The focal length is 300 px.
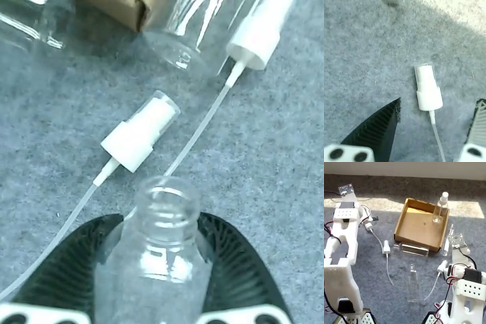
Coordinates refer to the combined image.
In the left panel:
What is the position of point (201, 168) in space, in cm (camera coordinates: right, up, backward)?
(2.3, -0.4, -17.5)

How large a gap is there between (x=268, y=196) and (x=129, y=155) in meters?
0.088

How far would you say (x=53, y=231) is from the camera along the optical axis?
0.172m

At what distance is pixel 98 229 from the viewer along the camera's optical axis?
0.109 meters

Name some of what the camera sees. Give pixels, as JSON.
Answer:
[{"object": "clear open-necked plastic bottle", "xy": [161, 259]}]

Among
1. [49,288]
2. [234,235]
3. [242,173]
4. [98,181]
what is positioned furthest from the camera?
[242,173]

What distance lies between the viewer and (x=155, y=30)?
0.522 ft

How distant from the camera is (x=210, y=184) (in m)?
0.176

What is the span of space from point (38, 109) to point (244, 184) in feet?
0.399

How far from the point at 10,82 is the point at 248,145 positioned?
13.3 cm

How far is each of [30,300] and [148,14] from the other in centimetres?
11.6

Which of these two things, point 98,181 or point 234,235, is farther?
point 98,181

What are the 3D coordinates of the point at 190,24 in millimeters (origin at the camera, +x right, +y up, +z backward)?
(15, 74, -162)

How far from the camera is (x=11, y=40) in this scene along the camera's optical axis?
0.517 feet

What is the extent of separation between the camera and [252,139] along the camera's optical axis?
175 millimetres

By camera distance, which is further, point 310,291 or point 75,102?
point 310,291

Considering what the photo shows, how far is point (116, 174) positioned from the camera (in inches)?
6.73

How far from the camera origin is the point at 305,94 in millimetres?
174
